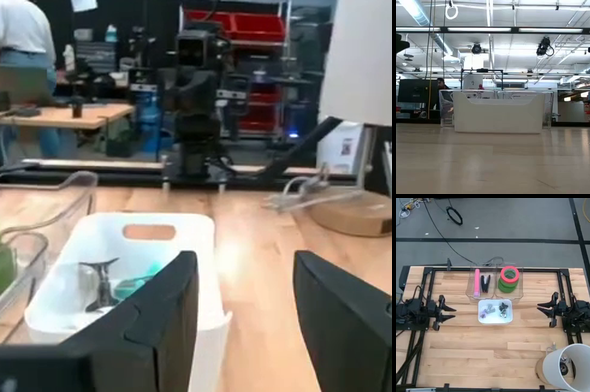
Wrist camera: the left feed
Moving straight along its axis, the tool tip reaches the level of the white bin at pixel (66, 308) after 18.7 cm.
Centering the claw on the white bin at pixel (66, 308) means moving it 13.7 cm left and 14.3 cm down.
